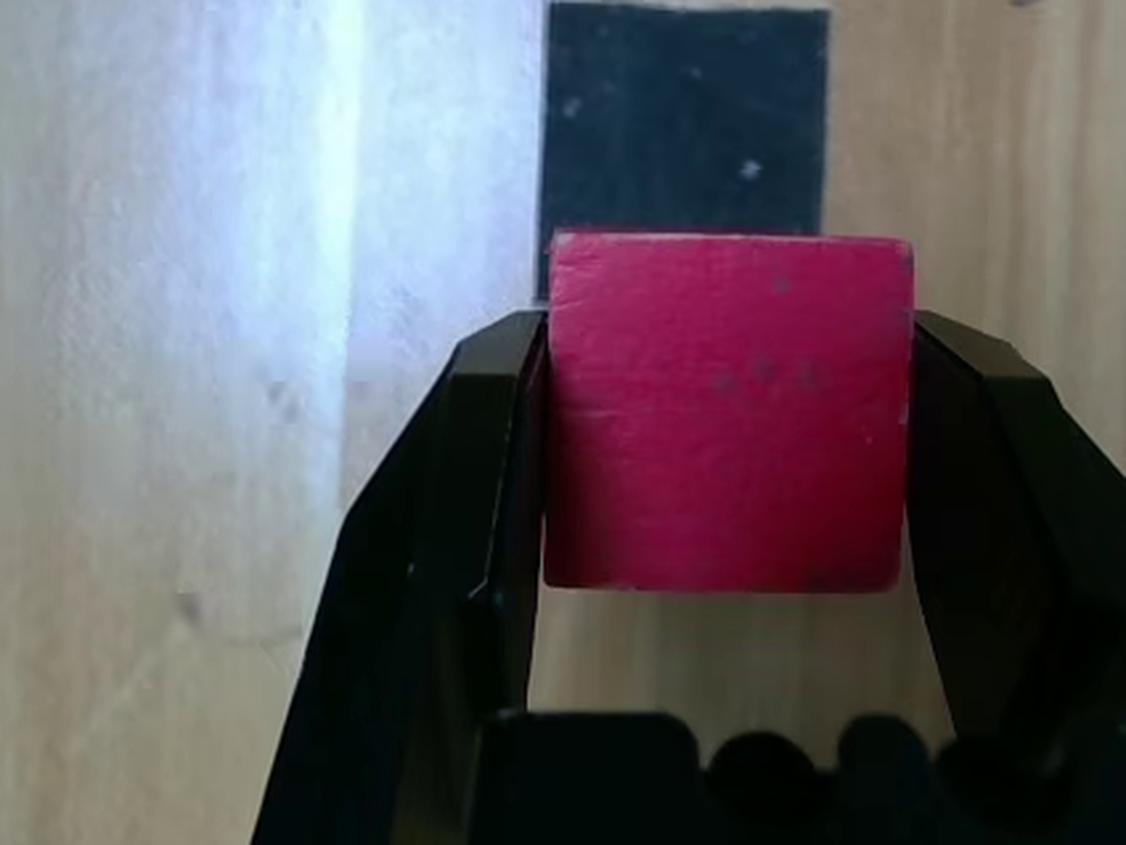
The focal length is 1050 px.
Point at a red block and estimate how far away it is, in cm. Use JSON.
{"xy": [729, 369], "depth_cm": 11.7}
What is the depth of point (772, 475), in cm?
11.7
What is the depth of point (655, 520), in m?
0.12
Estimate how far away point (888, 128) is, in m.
0.18
